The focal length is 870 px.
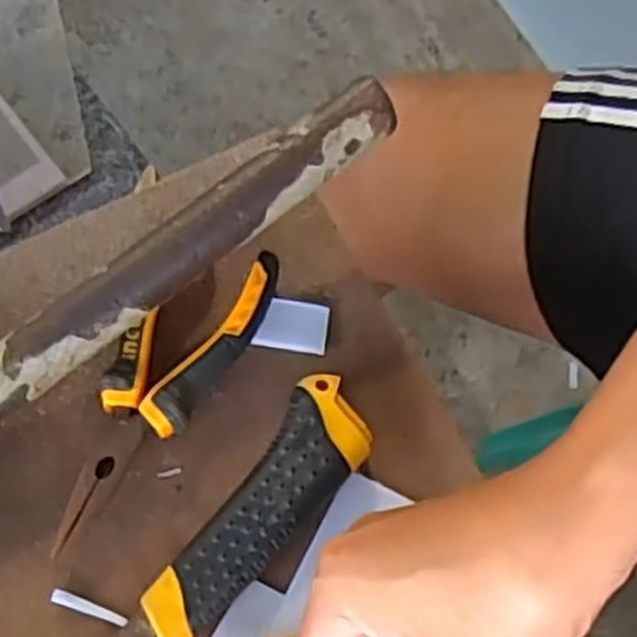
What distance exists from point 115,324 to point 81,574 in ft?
0.349

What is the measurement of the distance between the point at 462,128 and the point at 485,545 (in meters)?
0.306

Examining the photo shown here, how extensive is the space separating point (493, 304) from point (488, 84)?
0.124 m

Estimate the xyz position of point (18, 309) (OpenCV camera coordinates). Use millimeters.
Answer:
(-137, -4, 390)

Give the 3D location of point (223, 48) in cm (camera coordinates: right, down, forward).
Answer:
(-14.9, -39.2, 137.9)

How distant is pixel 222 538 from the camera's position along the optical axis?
348 mm

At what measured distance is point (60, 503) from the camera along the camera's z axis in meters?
0.357

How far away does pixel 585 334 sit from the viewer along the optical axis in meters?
0.530

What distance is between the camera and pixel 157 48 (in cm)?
135.4

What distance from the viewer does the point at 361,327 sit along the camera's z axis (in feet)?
1.352

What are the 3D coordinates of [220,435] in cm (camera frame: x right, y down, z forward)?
(-4.4, 5.2, 38.3)

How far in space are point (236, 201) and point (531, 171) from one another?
21.0cm

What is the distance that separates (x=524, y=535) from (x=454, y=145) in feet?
0.979

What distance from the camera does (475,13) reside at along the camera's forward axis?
1455mm

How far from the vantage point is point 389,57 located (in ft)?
4.720

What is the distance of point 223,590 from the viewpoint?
34.2cm

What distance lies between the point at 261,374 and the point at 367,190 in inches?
6.67

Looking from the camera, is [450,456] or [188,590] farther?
[450,456]

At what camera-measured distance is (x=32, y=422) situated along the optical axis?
1.223ft
